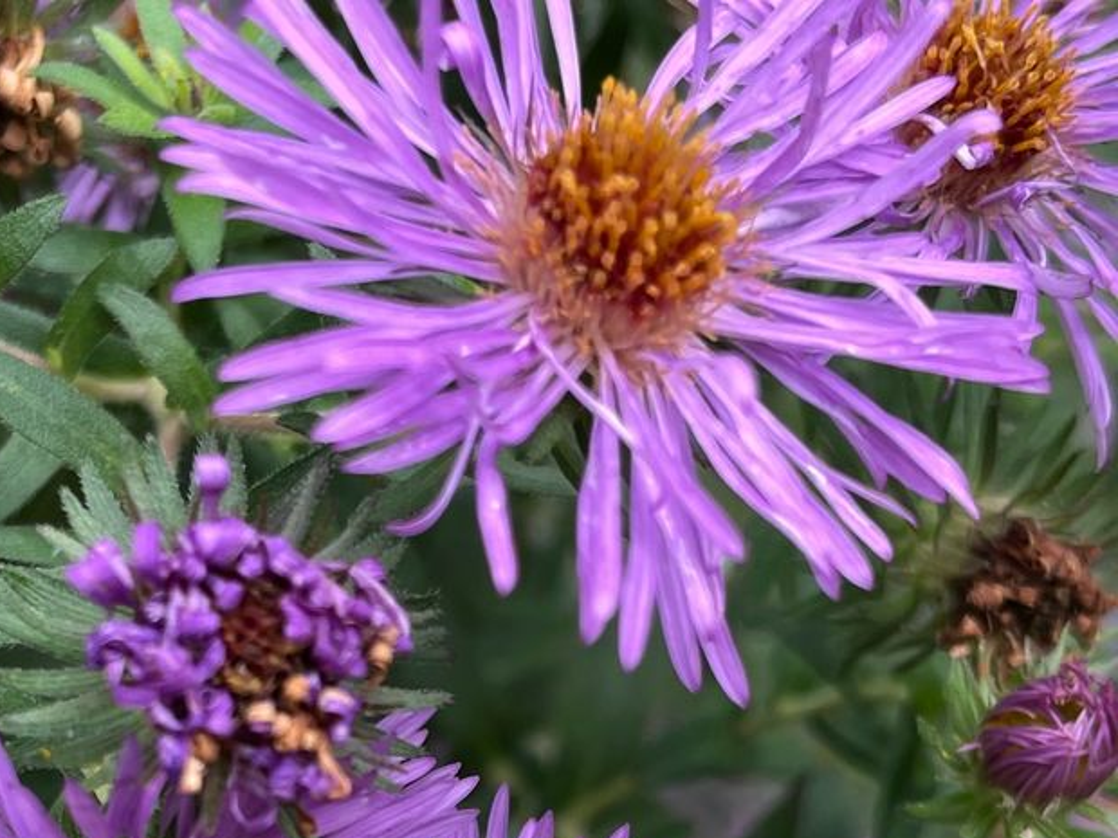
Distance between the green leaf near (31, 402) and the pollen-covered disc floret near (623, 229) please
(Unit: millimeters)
35 mm.
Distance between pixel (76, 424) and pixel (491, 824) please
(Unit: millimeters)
33 mm.
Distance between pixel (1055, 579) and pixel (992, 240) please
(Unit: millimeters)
22 mm.
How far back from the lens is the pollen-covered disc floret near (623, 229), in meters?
0.149 m.
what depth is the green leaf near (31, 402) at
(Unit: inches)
6.1 in.
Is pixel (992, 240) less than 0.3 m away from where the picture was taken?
Yes.
